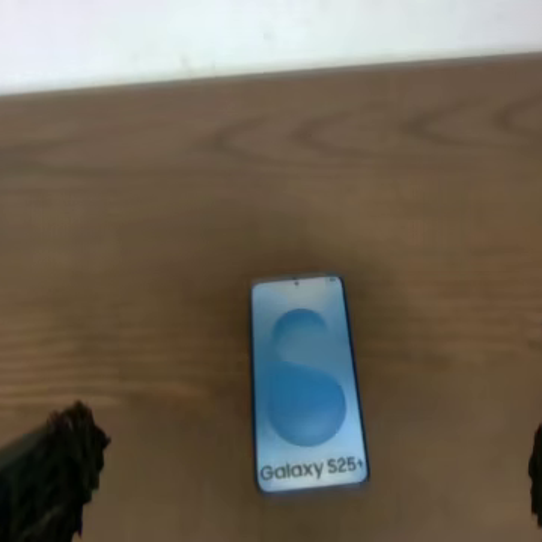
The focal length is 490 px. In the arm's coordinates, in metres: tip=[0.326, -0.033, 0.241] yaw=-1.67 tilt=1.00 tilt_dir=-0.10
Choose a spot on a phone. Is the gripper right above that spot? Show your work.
Phone: at (306, 411)
Going straight down, the gripper lands at: (310, 528)
Gap right in the picture ≈ -0.004 m
Gap up in the picture ≈ 0.071 m
Picture right, in the arm's axes = (cos(yaw), sin(yaw)) = (cos(-1.67), sin(-1.67)) = (-0.099, -0.995)
Picture up, in the arm's axes = (-sin(yaw), cos(yaw)) = (0.995, -0.099)
Move = gap right × picture right + gap up × picture up = -0.004 × (-0.099, -0.995) + 0.071 × (0.995, -0.099) = (0.071, -0.003) m
Goal = tip + move = (0.326, -0.033) + (0.071, -0.003) = (0.397, -0.036) m
Length of the move = √(0.071² + (-0.003)²) = 0.071 m
Lined up (within 0.02 m)? 0.071 ≥ 0.02, so no
